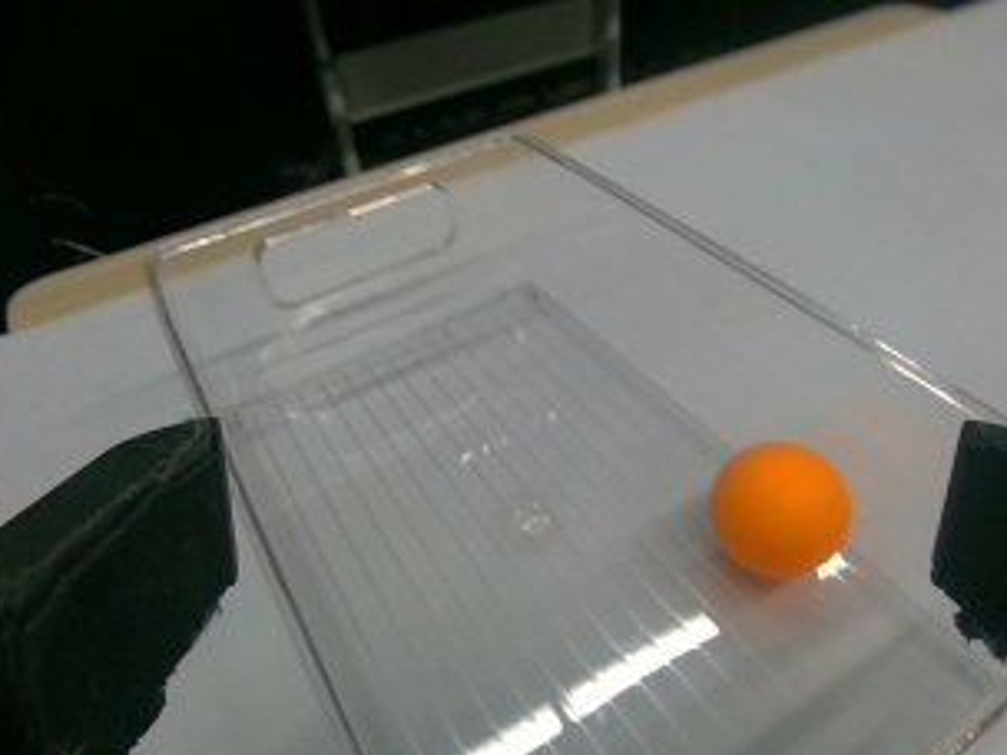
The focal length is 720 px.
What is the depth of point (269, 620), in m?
0.235
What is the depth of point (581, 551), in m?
0.243
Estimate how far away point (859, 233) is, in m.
0.371
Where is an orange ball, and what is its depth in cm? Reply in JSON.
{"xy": [780, 498], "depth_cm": 20.5}
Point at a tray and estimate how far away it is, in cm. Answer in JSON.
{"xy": [488, 359], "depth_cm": 32.0}
